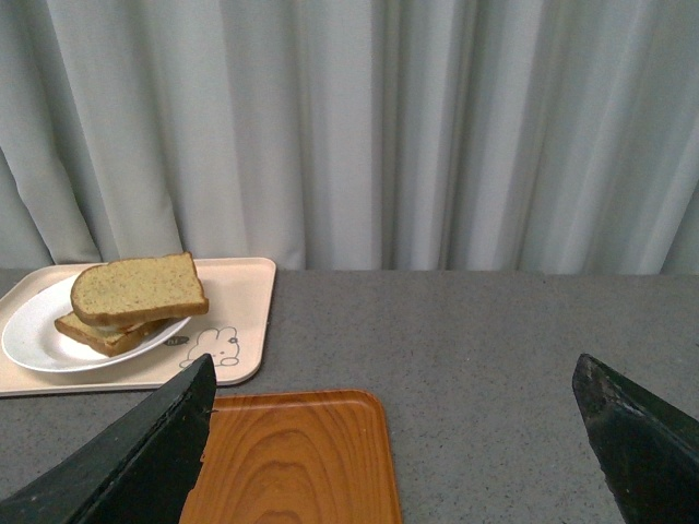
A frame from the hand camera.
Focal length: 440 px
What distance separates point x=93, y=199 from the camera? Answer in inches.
Roughly 25.0 in.
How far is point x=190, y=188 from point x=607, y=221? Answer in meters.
Roughly 0.645 m.
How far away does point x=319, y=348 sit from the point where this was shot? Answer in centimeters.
Roughly 53.5 cm.
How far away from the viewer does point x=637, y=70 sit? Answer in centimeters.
Roughly 55.5 cm.
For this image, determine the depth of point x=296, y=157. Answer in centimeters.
Roughly 61.3 cm.
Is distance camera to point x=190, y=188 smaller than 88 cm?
Yes.
